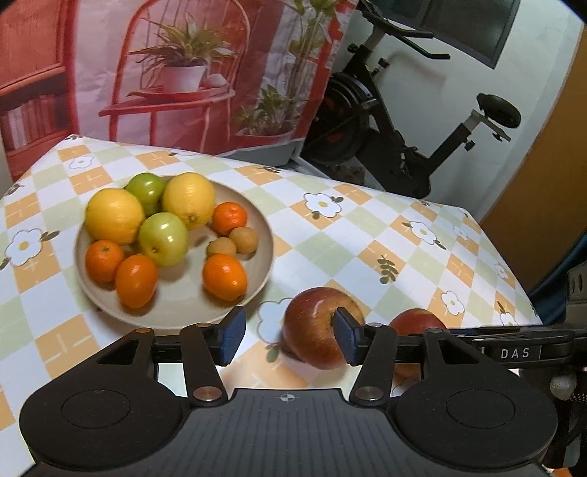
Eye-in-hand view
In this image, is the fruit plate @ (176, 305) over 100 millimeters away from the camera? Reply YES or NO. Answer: YES
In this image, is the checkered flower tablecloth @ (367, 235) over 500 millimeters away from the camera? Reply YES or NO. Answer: NO
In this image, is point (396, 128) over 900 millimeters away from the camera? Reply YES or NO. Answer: YES
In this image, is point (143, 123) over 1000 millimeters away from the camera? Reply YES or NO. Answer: NO
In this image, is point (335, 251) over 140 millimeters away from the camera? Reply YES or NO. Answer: YES
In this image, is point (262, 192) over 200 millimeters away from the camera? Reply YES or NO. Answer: YES
